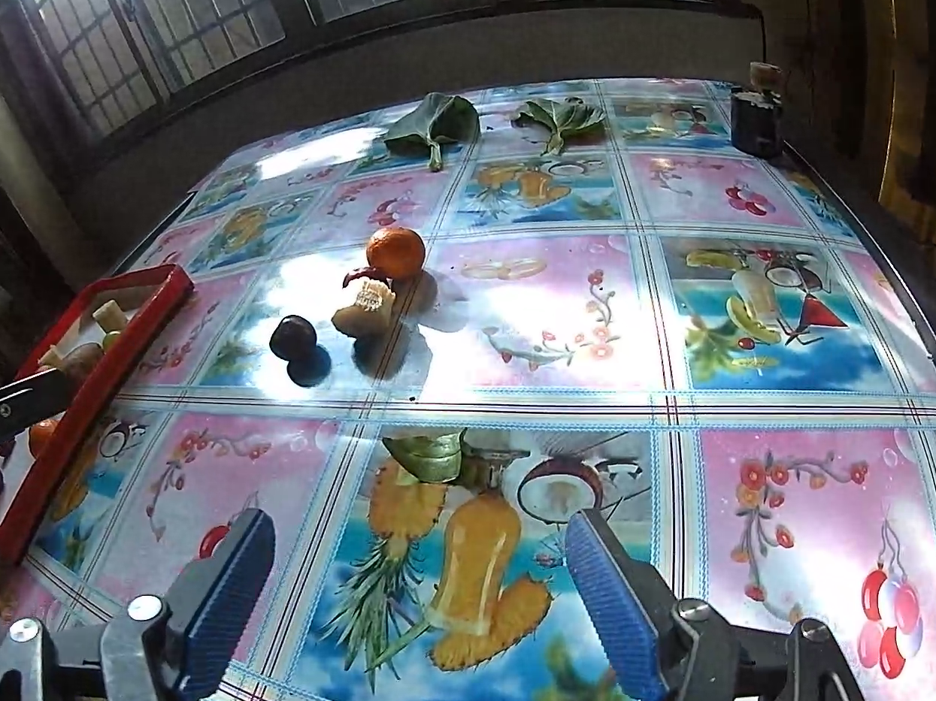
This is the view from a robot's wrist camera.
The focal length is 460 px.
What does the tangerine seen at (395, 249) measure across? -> About 0.036 meters.
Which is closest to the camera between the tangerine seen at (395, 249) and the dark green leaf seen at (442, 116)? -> The tangerine.
